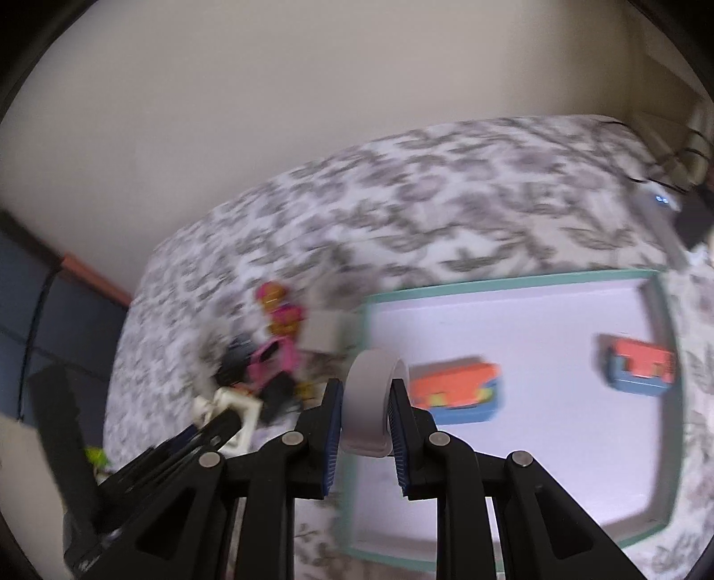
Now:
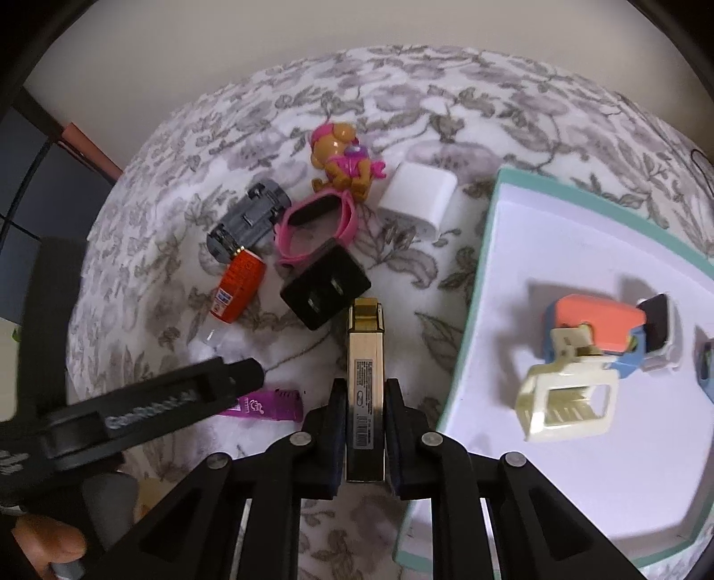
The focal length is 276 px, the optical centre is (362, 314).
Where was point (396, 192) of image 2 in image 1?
[307, 336]
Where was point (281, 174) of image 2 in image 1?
[249, 320]
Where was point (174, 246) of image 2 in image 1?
[193, 379]
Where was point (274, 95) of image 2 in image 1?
[231, 239]
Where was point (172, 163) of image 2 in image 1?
[172, 304]
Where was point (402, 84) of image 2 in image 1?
[315, 215]
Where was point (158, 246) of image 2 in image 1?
[181, 378]
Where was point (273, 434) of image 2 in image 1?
hidden
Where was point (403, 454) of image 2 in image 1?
on the gripper
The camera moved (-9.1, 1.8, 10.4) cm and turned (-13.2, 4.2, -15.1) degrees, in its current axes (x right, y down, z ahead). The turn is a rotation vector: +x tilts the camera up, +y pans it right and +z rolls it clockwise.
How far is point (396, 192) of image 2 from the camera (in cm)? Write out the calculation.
Same point in image 1: (307, 336)
Lens distortion: too large to triangulate
Estimated depth: about 15.8 cm
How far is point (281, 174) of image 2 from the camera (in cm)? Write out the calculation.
Same point in image 1: (249, 320)
Lens distortion: too large to triangulate
Estimated depth: about 22.7 cm
